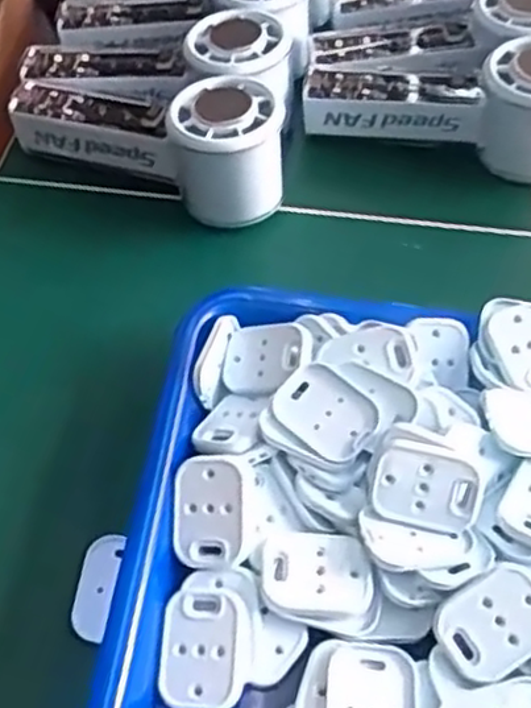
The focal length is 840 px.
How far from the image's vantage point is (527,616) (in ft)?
0.97

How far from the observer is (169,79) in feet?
1.45

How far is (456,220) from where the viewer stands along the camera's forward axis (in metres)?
0.44

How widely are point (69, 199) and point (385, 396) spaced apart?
227 mm

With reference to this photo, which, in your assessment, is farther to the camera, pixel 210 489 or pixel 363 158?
pixel 363 158

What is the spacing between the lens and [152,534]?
0.32m

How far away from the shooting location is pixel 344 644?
302 millimetres

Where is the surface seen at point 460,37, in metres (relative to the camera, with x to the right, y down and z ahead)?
(0.111, -0.180, 0.468)

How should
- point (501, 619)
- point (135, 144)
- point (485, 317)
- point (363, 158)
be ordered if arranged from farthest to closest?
point (363, 158)
point (135, 144)
point (485, 317)
point (501, 619)

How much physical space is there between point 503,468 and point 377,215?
0.560ft

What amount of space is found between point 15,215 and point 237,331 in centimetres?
16.6

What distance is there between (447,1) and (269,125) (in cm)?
17.5

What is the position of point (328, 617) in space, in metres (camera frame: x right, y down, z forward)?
(0.022, 0.092, 0.303)

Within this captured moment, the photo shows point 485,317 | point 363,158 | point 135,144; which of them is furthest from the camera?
point 363,158

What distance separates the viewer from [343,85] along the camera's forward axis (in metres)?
0.45

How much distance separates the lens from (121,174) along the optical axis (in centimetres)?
45.0

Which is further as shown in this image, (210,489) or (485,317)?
(485,317)

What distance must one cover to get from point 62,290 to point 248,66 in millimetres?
152

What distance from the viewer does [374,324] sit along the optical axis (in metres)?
0.35

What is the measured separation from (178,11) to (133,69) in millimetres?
63

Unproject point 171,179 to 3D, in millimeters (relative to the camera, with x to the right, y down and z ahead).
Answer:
(-49, -91, 437)

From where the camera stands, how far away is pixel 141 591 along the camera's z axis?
31.8 centimetres
